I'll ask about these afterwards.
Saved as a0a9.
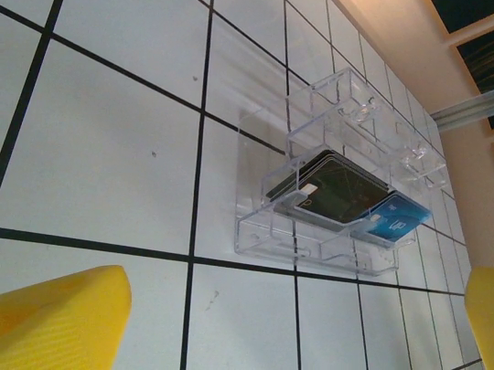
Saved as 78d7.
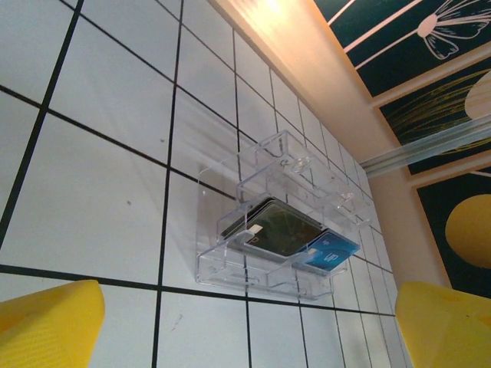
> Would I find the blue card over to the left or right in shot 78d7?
right
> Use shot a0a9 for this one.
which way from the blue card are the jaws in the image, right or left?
left
